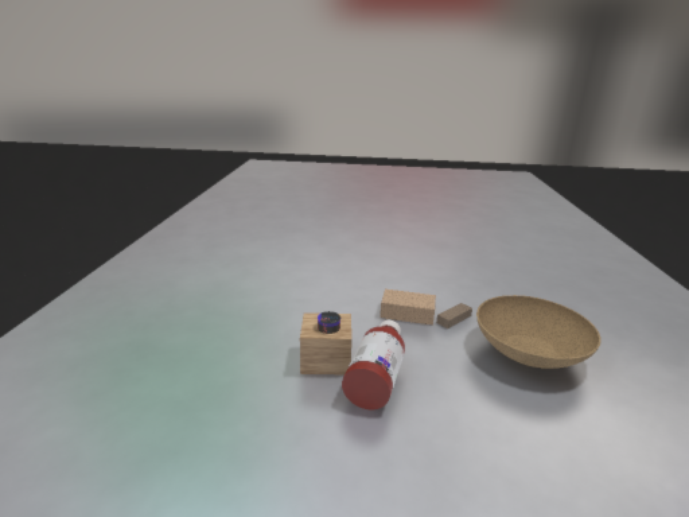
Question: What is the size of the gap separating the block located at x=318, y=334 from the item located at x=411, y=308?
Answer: 9.3 centimeters

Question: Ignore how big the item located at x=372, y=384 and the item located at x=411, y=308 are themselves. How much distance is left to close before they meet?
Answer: 7.0 centimeters

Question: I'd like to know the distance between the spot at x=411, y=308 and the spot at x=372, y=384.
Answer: 20.5 centimeters

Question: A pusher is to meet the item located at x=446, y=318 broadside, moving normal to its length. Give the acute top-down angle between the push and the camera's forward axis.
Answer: 40°

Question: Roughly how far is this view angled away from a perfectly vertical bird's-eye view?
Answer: 66°

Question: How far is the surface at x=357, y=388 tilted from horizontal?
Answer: 90°

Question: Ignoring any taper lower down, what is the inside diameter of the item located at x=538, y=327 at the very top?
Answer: 15.3 centimeters

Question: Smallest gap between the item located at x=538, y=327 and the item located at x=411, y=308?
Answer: 6.4 centimeters

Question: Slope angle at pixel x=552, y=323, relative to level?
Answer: 44°

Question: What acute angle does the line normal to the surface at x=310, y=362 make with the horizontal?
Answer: 0°

